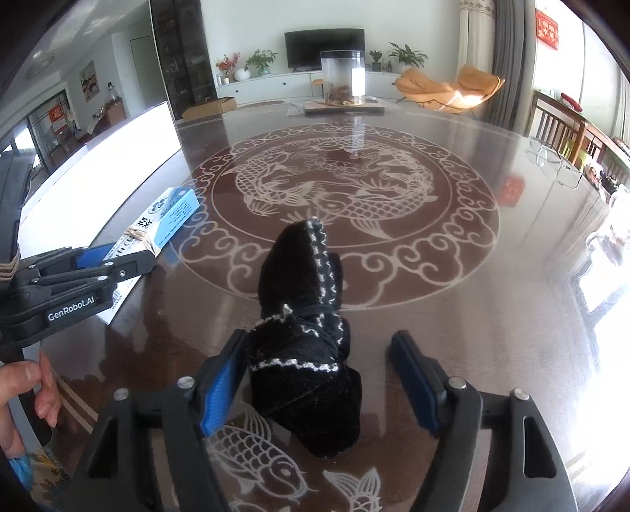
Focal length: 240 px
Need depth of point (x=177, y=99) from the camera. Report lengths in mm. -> 2338 millimetres from the camera.
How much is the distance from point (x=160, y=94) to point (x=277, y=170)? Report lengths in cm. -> It's about 489.8 centimetres.
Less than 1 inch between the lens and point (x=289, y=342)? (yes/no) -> No
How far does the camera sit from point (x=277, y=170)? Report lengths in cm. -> 24.7 centimetres.
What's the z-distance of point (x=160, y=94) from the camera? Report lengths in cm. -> Estimated at 278.8 centimetres.
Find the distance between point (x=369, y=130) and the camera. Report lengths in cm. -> It's roughly 31.9 centimetres from the lens.
